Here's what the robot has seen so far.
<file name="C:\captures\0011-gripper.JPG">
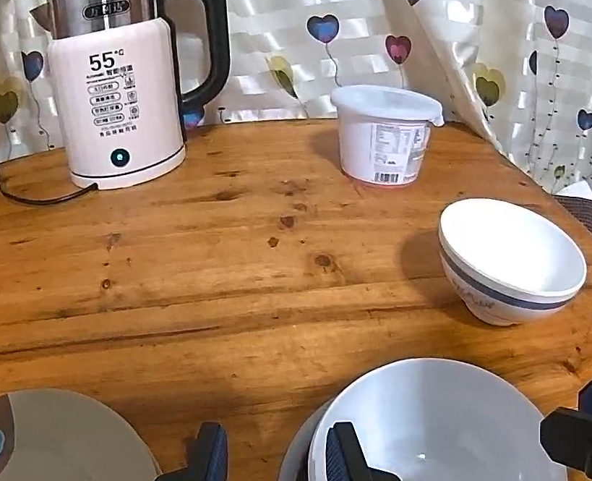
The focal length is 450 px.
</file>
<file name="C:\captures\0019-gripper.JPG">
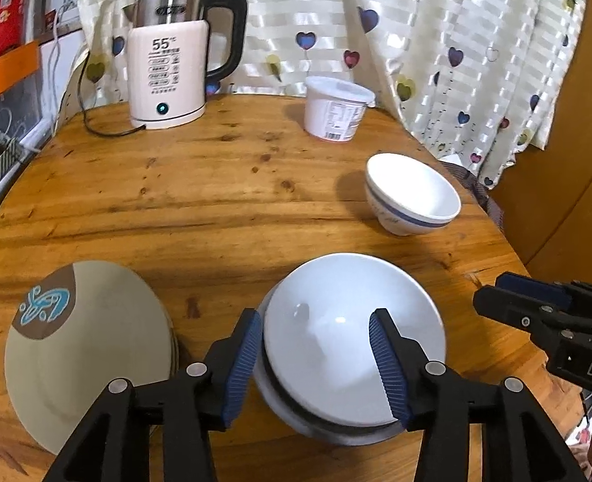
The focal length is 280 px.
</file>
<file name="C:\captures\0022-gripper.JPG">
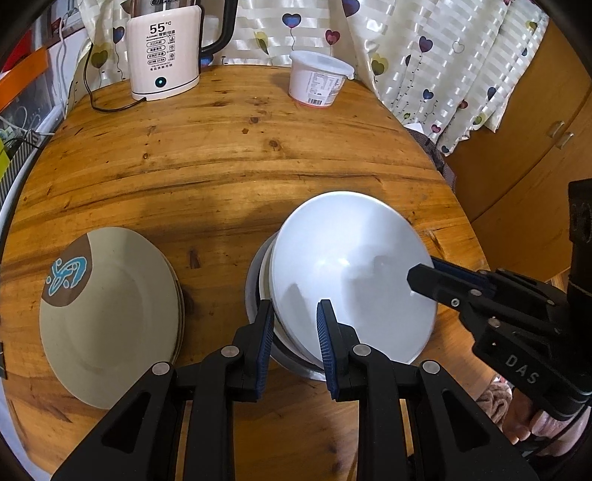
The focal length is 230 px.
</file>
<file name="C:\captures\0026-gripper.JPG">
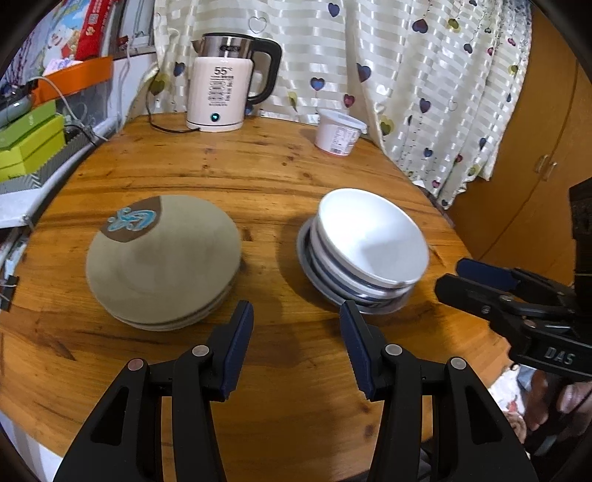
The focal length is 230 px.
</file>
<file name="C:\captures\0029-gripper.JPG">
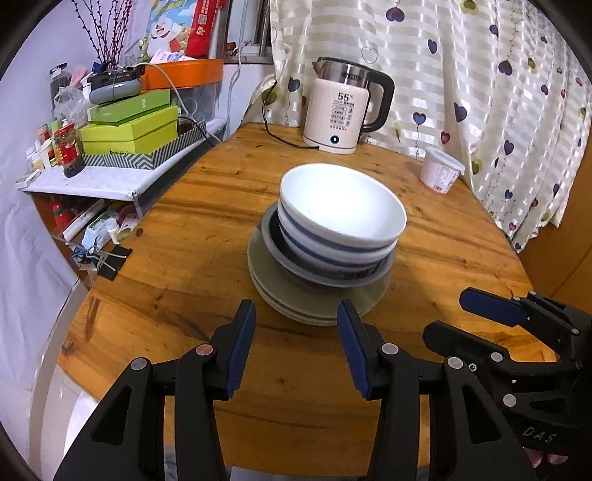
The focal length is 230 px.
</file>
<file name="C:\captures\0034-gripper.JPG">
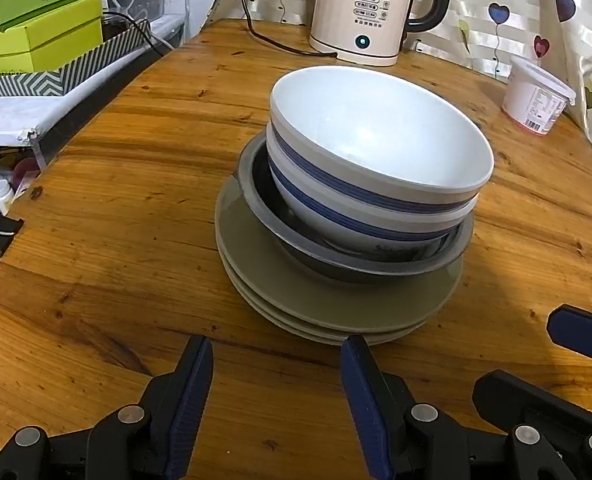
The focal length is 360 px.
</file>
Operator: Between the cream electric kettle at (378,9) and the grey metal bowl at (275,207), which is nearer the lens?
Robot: the grey metal bowl
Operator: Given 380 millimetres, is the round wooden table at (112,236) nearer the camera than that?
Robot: yes
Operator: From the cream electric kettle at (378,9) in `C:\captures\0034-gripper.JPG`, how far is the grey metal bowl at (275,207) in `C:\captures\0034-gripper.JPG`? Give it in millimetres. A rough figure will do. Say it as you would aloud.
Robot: four hundred twenty-five millimetres
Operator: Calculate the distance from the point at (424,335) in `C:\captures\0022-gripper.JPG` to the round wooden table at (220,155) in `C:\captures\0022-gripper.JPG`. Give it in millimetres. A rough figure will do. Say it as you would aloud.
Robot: two hundred eighty millimetres
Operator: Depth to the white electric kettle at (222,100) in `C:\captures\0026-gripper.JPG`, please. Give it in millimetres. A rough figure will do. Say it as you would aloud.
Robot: three hundred ninety-seven millimetres
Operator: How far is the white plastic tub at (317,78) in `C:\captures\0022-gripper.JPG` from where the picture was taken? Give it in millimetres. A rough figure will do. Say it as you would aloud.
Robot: three hundred sixteen millimetres
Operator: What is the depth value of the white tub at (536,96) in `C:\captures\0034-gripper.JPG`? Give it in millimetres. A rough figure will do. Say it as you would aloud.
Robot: four hundred four millimetres
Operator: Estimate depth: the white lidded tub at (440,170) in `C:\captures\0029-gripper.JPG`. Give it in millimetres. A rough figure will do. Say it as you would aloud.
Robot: four hundred thirty-eight millimetres
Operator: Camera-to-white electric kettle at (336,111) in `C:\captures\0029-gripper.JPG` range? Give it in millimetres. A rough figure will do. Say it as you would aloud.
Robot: four hundred forty-six millimetres
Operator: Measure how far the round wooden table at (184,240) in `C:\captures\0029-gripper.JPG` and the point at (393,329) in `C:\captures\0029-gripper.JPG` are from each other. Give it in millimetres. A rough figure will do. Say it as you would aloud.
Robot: two hundred sixty-three millimetres
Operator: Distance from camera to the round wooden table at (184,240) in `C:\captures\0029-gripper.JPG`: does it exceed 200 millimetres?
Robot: yes
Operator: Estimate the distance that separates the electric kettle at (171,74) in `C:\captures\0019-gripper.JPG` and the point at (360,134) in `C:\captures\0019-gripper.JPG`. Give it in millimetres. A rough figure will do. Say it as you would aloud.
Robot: three hundred fifty-one millimetres
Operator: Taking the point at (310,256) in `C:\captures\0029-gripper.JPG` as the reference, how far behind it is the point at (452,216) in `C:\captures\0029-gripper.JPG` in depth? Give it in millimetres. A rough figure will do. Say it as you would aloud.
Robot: two hundred forty millimetres
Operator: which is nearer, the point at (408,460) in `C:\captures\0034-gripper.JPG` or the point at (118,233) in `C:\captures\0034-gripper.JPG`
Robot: the point at (408,460) in `C:\captures\0034-gripper.JPG`
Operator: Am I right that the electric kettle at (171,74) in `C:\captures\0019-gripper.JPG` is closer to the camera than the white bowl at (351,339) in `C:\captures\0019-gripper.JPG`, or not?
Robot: no
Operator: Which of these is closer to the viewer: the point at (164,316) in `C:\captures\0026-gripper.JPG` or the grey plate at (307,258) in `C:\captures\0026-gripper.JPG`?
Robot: the point at (164,316) in `C:\captures\0026-gripper.JPG`
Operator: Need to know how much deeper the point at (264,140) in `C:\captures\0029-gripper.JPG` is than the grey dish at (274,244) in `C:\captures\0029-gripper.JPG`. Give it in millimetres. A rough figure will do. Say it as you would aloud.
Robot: three hundred forty millimetres
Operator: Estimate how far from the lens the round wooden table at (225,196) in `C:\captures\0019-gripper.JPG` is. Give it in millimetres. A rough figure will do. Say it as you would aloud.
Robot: three hundred two millimetres
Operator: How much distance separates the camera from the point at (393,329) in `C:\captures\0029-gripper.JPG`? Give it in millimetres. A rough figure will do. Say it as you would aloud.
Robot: two hundred fourteen millimetres
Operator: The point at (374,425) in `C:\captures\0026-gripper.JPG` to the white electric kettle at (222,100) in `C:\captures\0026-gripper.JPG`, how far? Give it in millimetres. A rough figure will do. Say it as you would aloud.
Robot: five hundred seventy-eight millimetres
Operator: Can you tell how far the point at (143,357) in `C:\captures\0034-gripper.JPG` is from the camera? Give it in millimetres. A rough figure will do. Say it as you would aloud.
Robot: one hundred sixty-nine millimetres
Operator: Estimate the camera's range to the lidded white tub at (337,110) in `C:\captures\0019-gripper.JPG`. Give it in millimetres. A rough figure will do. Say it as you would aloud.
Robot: three hundred eighty-four millimetres
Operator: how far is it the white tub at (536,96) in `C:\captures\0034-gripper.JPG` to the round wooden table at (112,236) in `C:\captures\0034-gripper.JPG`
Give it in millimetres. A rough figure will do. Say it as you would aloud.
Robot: five hundred forty-nine millimetres
